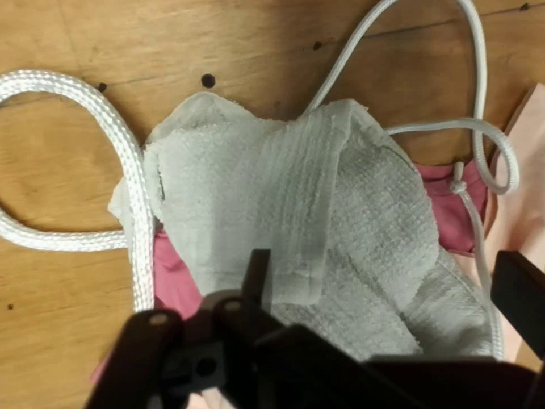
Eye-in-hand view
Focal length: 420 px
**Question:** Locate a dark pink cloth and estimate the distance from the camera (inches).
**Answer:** 456,205, 12.0in

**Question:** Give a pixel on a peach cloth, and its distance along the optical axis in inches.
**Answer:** 543,153, 11.8in

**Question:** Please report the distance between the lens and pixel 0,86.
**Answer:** 11.3in

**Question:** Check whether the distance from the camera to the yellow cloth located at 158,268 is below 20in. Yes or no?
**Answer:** no yellow cloth in view

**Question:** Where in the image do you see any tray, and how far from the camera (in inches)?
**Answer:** no tray in this image

